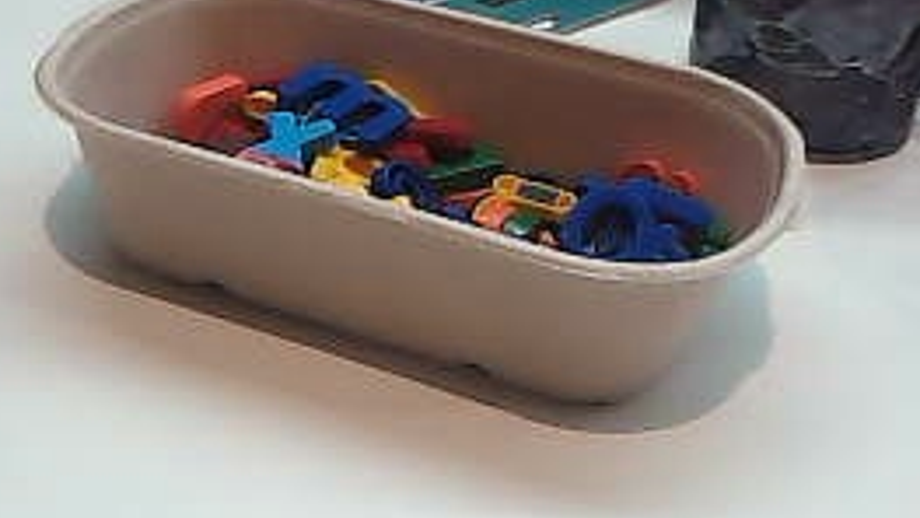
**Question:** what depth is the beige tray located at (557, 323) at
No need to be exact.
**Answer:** About 35 cm.

